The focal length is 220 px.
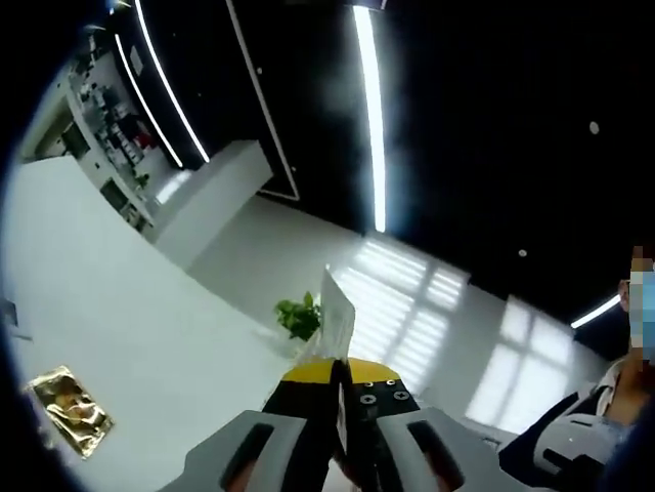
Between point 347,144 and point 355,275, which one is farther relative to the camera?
point 355,275

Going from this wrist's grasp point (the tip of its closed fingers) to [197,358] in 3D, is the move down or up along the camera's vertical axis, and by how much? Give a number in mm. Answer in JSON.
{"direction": "down", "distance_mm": 128}

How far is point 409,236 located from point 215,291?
10.148 feet

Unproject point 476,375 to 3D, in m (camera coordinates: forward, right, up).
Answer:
(1.942, 1.675, -1.404)

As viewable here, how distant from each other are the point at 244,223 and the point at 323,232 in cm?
154.2

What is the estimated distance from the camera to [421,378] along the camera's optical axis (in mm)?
2091

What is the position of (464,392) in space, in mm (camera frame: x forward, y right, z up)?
(1876, 1490, -1562)

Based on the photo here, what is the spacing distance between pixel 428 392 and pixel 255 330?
2.055 meters

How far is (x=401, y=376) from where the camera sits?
2155mm

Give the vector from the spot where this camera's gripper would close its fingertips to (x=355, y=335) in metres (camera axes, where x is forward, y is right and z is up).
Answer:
(2.363, 0.218, -0.866)

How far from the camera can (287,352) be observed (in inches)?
43.93

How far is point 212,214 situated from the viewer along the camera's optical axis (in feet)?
8.337

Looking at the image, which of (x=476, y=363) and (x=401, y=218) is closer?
(x=476, y=363)

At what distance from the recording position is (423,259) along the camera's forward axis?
9.506 ft

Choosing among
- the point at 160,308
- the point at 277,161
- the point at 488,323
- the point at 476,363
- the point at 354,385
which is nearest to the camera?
the point at 354,385

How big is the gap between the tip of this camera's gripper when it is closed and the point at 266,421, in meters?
0.077

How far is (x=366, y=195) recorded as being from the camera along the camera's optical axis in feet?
9.470

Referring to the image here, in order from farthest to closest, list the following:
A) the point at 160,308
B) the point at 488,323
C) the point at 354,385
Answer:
the point at 488,323
the point at 160,308
the point at 354,385

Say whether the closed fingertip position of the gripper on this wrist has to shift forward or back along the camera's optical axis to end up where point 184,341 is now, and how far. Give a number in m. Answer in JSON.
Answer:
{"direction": "forward", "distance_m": 0.193}

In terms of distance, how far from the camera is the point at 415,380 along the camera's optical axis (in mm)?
2092

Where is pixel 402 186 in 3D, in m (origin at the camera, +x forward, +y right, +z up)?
(2.440, 0.788, 0.884)

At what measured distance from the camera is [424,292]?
264.9 centimetres

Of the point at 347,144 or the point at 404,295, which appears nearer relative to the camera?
the point at 347,144

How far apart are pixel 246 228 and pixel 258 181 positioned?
0.960 metres

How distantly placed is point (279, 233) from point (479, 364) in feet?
11.381

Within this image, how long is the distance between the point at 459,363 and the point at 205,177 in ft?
13.132

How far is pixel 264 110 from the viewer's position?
212.0 cm
